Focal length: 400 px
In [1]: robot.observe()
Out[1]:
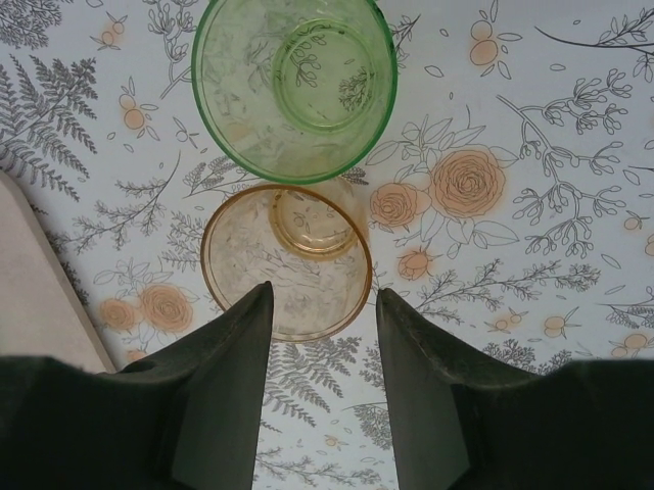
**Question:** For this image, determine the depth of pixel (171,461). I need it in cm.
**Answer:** roughly 6.0 centimetres

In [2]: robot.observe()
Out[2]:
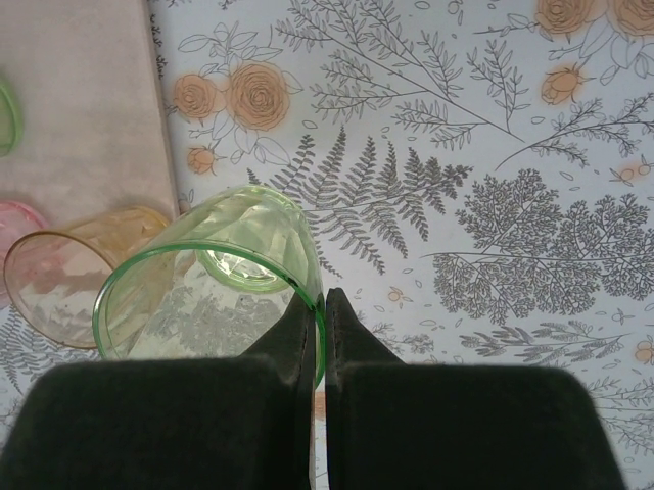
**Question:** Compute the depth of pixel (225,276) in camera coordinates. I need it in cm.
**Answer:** roughly 17.8 centimetres

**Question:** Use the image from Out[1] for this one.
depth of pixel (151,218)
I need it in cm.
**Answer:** roughly 25.8 centimetres

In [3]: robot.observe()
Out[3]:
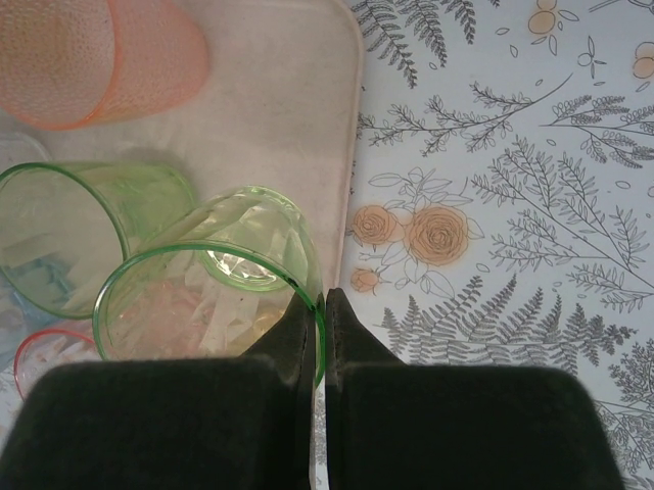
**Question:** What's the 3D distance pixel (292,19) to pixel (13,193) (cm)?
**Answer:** roughly 17.7 centimetres

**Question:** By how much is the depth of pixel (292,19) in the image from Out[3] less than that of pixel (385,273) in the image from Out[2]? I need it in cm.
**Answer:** 4.7 centimetres

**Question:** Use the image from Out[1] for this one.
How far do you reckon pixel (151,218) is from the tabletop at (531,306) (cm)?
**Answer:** roughly 24.2 centimetres

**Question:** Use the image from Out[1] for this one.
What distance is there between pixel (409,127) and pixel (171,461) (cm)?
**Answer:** roughly 19.1 centimetres

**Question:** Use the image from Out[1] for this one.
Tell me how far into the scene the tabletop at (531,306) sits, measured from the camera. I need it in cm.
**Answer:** roughly 24.0 centimetres

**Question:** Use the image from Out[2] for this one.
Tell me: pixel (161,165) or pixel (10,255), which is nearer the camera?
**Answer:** pixel (10,255)

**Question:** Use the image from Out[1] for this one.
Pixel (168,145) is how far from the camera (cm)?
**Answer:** roughly 23.7 centimetres

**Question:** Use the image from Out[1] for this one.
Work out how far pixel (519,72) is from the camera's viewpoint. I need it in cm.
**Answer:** roughly 19.5 centimetres

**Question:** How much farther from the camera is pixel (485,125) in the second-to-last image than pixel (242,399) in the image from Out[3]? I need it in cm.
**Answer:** 20.1 centimetres

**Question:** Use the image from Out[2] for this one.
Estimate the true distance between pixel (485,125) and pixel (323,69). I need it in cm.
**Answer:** roughly 10.1 centimetres

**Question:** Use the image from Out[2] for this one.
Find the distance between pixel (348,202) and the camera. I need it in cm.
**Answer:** roughly 26.3 centimetres

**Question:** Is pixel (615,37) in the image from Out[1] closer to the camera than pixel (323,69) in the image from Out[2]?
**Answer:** yes

